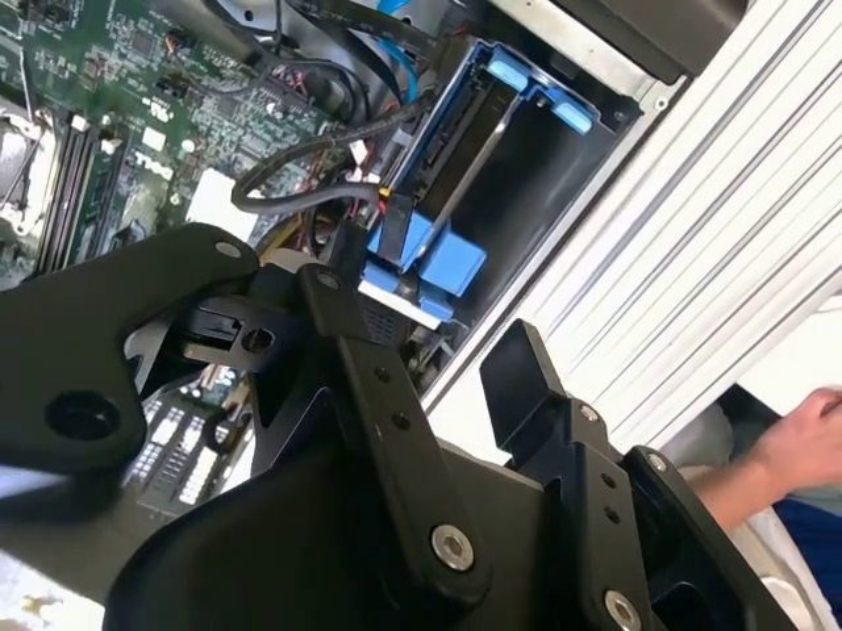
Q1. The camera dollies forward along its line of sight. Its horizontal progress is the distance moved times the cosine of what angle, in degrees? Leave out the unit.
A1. 58

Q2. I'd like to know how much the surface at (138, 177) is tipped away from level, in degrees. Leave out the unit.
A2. 3

